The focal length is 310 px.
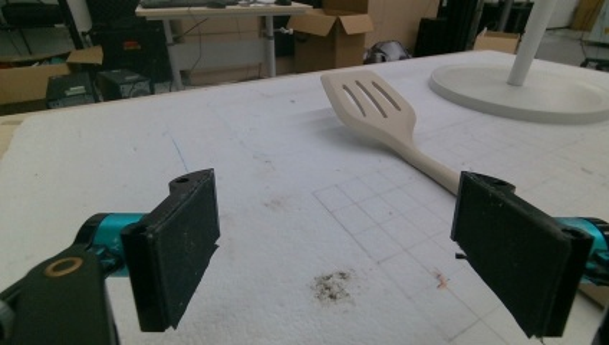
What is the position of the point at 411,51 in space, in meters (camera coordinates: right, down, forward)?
(1.067, -1.215, 3.105)

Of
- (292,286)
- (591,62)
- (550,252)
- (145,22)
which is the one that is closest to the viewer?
(550,252)

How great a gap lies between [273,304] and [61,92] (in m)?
1.558

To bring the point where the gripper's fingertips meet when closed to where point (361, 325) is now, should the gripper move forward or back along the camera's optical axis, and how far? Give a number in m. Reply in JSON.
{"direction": "forward", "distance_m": 0.025}

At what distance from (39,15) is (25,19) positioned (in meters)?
0.095

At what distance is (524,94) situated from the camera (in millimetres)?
374

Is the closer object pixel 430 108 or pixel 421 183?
pixel 421 183

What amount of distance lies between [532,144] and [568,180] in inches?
2.34

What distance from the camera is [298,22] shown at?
229.1 cm

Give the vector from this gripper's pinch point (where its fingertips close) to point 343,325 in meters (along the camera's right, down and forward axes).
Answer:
(0.008, 0.061, 0.025)

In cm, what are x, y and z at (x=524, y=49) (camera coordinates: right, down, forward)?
(27.0, -15.1, 37.9)

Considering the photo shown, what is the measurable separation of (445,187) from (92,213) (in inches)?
9.55

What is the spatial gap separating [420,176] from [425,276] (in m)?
0.098

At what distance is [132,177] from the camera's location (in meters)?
0.236

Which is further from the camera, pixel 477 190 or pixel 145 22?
pixel 145 22

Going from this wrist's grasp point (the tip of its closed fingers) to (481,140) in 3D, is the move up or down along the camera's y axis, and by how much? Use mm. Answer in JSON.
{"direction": "up", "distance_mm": 38}

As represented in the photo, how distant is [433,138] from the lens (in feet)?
0.971

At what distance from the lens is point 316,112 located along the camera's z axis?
347 millimetres

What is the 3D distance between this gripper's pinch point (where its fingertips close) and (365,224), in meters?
0.089

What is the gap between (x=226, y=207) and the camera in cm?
20.7

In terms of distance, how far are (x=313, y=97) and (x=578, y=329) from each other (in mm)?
322

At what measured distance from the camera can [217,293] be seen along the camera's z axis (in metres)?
0.151

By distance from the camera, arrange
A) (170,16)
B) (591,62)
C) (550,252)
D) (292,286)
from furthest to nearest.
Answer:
(591,62), (170,16), (292,286), (550,252)

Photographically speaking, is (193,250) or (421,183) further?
(421,183)

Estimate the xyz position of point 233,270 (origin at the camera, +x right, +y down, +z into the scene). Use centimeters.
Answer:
(-3.7, 5.1, 16.3)

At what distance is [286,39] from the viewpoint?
249.8 centimetres

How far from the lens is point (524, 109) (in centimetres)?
32.9
